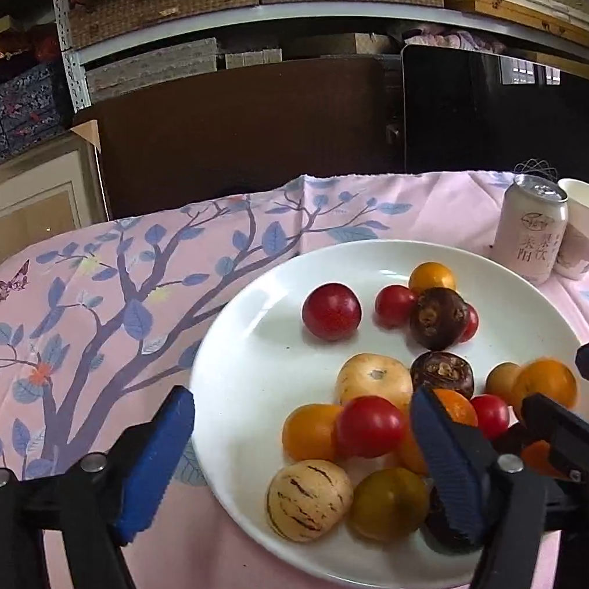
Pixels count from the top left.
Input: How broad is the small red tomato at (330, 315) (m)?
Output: ~0.039 metres
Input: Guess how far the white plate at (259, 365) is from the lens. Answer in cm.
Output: ~23.6 centimetres
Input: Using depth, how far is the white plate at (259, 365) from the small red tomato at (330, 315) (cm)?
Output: ~5.8 centimetres
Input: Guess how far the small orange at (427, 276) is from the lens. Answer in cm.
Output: ~24.4 centimetres
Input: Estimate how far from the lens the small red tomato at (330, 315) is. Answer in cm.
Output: ~23.2 centimetres
